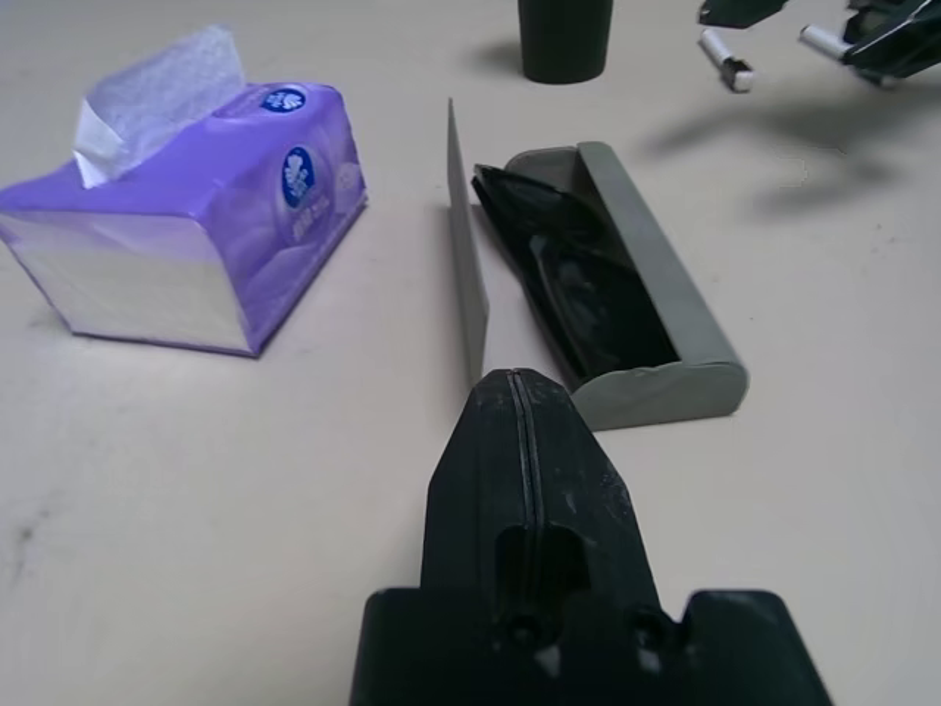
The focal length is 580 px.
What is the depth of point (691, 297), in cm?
19.3
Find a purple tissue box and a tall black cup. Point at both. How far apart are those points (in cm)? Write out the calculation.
Purple tissue box: pixel (194, 250), depth ≈ 19.6 cm
Tall black cup: pixel (563, 33), depth ≈ 38.9 cm
Difference across the image ≈ 23.8 cm
Depth difference = 38.9 - 19.6 = 19.3 cm
Distance = √(difference across the image² + depth difference²) = √(23.8² + 19.3²) = 30.6 cm
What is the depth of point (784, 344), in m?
0.206
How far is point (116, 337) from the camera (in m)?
0.240
